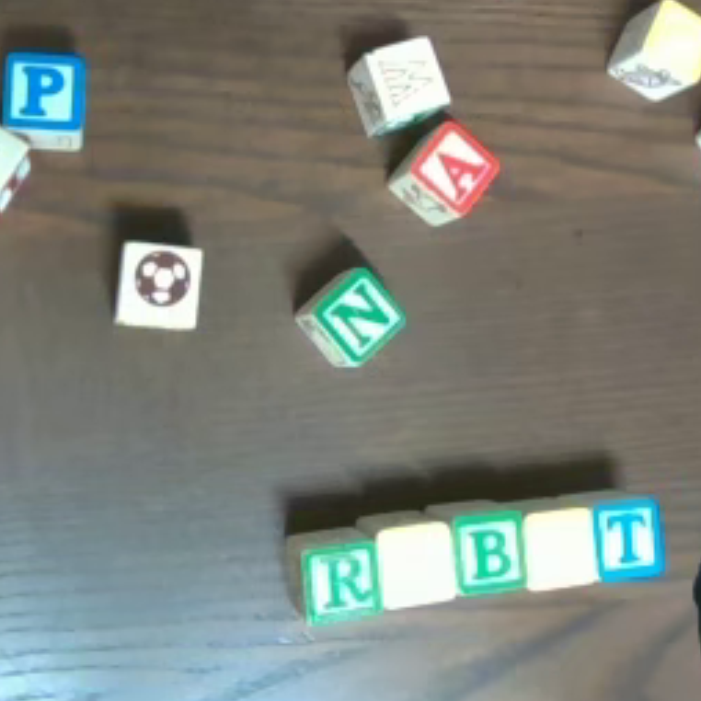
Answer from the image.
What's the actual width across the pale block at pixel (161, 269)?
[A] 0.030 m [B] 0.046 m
[A] 0.030 m
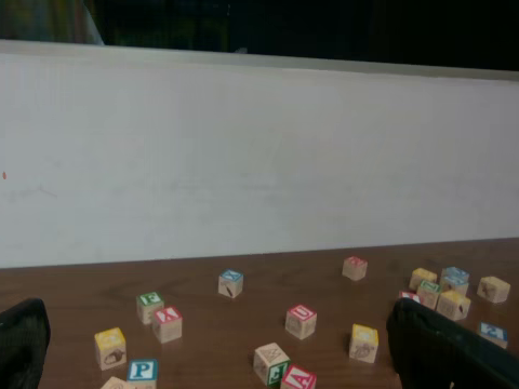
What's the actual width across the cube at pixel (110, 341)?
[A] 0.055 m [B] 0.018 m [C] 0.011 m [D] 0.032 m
[D] 0.032 m
